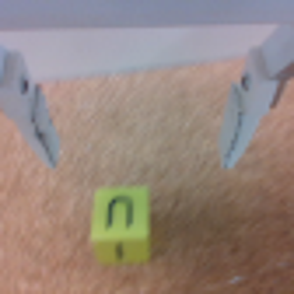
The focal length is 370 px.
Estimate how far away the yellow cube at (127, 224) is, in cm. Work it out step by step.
True size ≈ 3.3 cm
Edges: (92, 224), (148, 224)
Apparent size = 148 - 92 = 56 px
Distance from the camera = focal length · true size / apparent size = 370 · 3.3 / 56 = 21.8 cm
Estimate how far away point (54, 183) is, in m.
0.28
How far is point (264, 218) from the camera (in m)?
0.26
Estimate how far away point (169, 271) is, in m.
0.24
